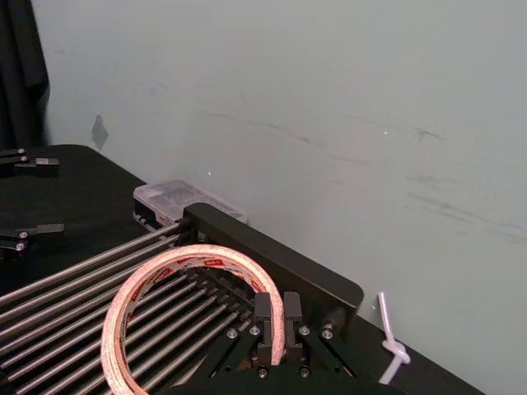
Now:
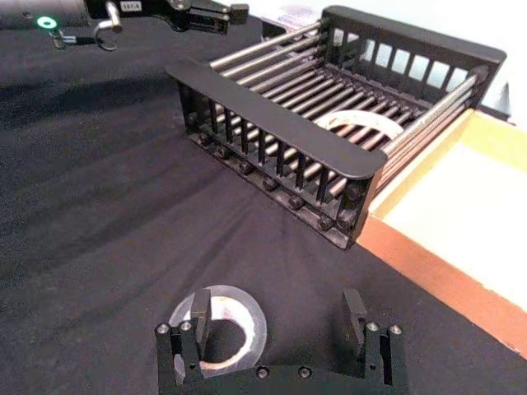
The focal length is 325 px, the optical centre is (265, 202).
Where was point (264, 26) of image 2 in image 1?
[136, 204]
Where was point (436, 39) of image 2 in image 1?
[294, 264]
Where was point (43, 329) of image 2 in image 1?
out of view
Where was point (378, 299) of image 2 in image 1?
out of view
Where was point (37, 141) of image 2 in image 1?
out of view
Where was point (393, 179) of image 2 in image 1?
out of view
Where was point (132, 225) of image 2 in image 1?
out of view
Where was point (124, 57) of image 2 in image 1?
out of view
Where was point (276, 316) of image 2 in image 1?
out of view
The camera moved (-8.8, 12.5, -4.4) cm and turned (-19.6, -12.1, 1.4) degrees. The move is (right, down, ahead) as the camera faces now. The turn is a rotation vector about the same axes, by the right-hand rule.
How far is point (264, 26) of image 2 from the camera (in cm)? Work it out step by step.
Match in image 1: (136, 204)
Lens distortion: small
With the camera's turn undone = (136, 204) rotated by (19.6, 12.1, -1.4) degrees = (205, 94)
Shift in y = 94 - 26 = 68 px
Pixels from centre = 94 - 202 = -108 px
Depth = (focal length · move down - pixels from centre · move ahead) / shift = (325 · 12.5 - (-108) · (-4.4)) / 68 = (4062.5 - 475.2) / 68 = 3587.3 / 68 = 52.8 cm
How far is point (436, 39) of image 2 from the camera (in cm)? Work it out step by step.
Match in image 1: (294, 264)
Lens distortion: small
With the camera's turn undone = (294, 264) rotated by (19.6, 12.1, -1.4) degrees = (366, 150)
Shift in y = 150 - 39 = 111 px
Pixels from centre = 150 - 202 = -52 px
Depth = (focal length · move down - pixels from centre · move ahead) / shift = (325 · 12.5 - (-52) · (-4.4)) / 111 = (4062.5 - 228.8) / 111 = 3833.7 / 111 = 34.5 cm
